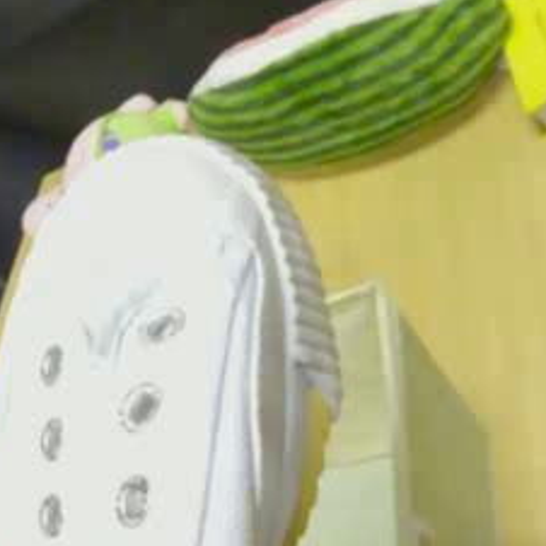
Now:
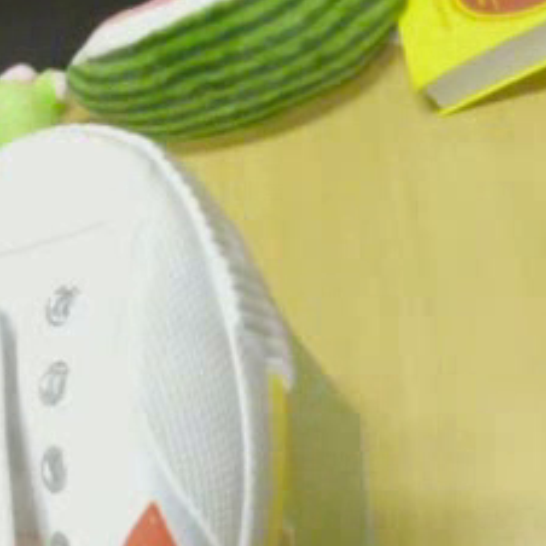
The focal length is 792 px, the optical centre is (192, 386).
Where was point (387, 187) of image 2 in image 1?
[503, 210]
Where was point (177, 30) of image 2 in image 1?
[295, 60]
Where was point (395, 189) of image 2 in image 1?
[510, 212]
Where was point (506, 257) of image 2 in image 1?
out of view
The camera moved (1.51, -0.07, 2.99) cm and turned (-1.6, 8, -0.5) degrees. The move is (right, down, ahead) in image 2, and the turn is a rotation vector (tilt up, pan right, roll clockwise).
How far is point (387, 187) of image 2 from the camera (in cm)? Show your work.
Same point in image 1: (503, 210)
Lens distortion: too large to triangulate
Depth by eye ≈ 55.0 cm
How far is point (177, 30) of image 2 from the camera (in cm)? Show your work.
Same point in image 1: (295, 60)
Lens distortion: too large to triangulate
Depth by eye ≈ 53.5 cm
